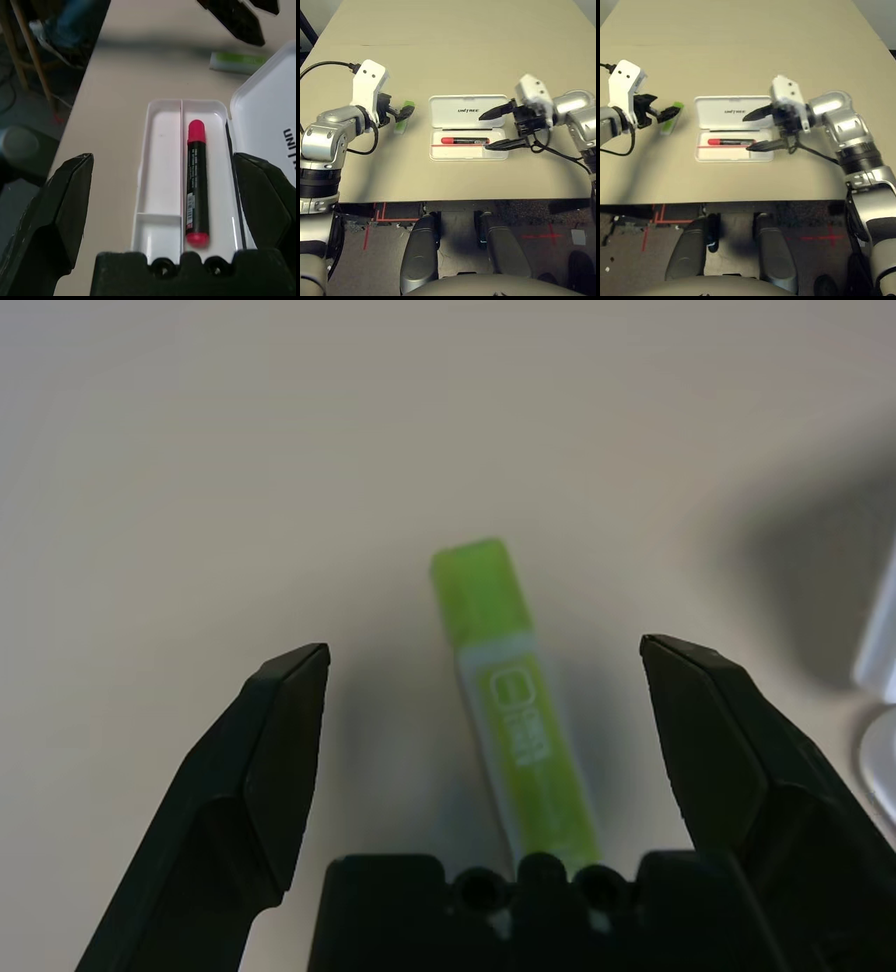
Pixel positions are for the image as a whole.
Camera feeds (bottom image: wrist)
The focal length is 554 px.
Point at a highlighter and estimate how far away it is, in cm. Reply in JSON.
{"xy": [514, 719], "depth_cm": 15.5}
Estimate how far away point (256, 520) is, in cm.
19.4
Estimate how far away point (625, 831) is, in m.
0.152
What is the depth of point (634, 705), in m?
0.164
